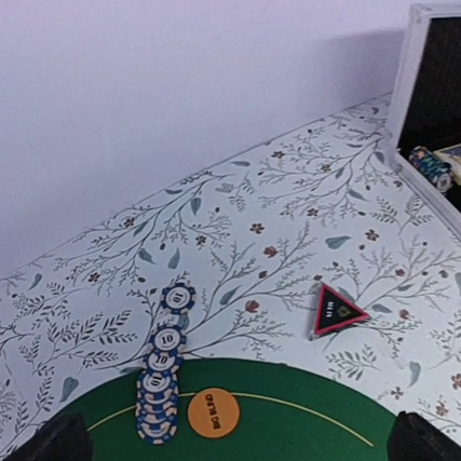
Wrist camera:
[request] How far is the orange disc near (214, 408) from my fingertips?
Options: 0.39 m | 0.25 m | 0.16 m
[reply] 0.25 m
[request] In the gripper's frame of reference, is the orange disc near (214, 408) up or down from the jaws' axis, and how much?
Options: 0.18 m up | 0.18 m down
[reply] 0.18 m down
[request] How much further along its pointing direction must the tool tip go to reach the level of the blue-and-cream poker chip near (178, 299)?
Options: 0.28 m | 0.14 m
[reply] 0.28 m
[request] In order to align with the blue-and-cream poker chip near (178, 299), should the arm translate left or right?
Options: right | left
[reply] left
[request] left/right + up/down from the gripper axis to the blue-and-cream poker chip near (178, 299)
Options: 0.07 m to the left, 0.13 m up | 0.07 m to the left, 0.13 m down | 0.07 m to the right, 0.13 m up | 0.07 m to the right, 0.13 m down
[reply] 0.07 m to the left, 0.13 m down
